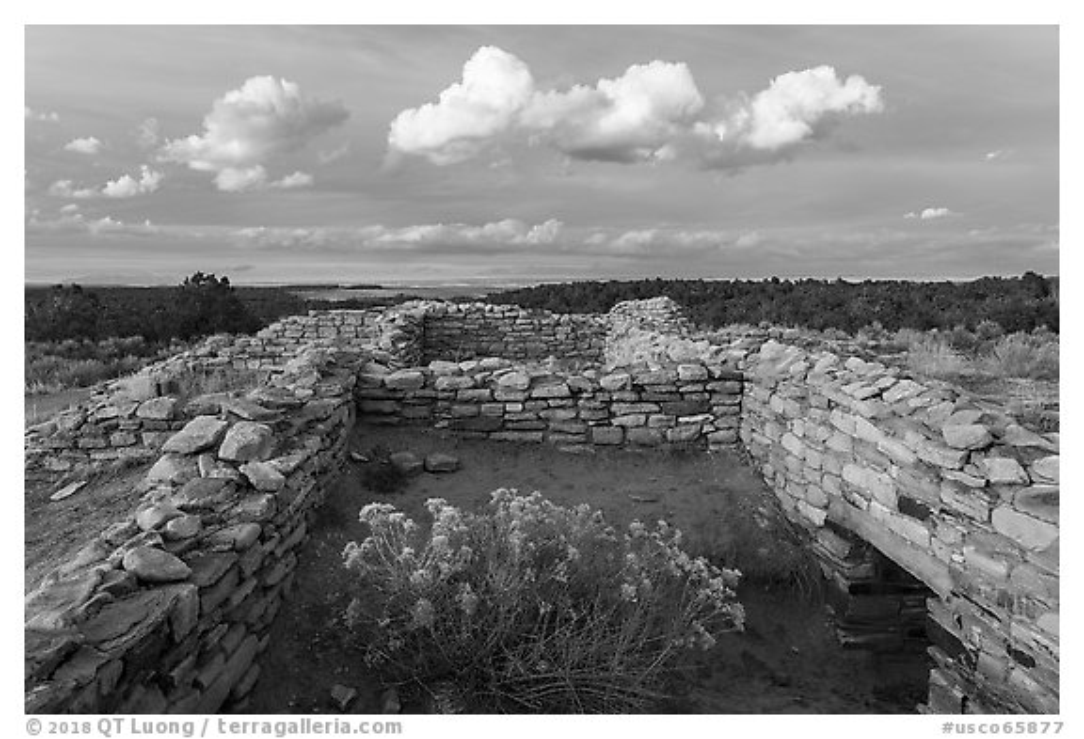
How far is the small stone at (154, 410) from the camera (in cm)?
722.3
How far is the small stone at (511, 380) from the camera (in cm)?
760.5
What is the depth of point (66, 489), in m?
6.756
